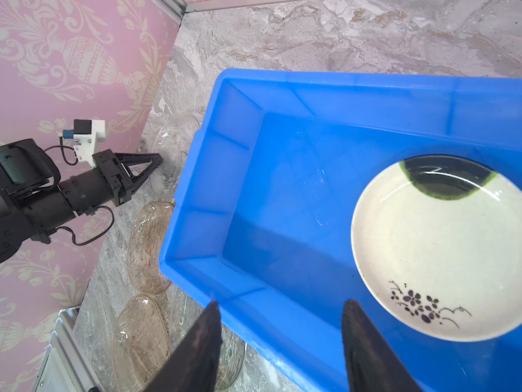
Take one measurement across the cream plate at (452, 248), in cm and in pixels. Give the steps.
Real size ~ 14.8 cm
Edges: (411, 327), (490, 168)
Size in the image = sqrt((490 - 411)**2 + (327 - 168)**2) = 178 px
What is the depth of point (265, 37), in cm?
43.0
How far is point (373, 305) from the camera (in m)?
0.262
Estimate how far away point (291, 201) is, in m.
0.334
